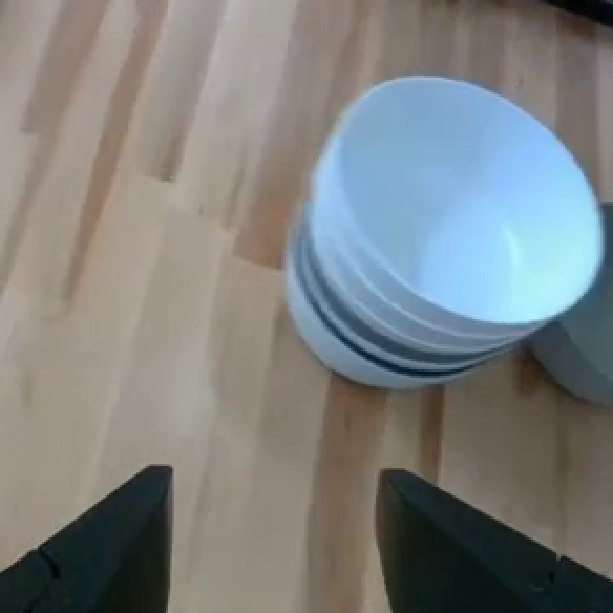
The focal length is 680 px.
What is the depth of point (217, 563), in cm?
41.4
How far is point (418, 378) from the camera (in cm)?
42.3
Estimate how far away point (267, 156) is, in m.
0.52
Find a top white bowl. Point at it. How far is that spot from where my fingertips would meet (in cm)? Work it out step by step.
Where the fingertips would meet: pixel (287, 502), depth ≈ 11.0 cm
Top white bowl: pixel (456, 189), depth ≈ 39.9 cm
Forward = object depth - fingertip depth = 39.9 - 11.0 = 28.9 cm
Right of the fingertips ≈ 12.7 cm
Down from the fingertips ≈ -13.3 cm
Distance = √(forward² + right² + down²) = √(28.9² + 12.7² + (-13.3)²) = 34.3 cm
